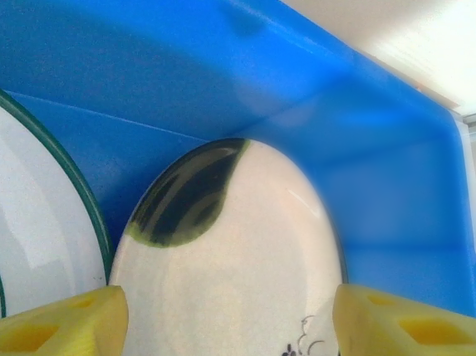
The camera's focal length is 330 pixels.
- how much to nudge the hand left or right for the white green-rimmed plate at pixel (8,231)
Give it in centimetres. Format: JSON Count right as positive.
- {"right_cm": -7.1}
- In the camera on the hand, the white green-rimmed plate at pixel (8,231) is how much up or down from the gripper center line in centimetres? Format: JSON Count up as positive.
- {"up_cm": 1.2}
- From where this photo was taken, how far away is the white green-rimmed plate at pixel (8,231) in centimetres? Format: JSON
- {"answer_cm": 10.4}
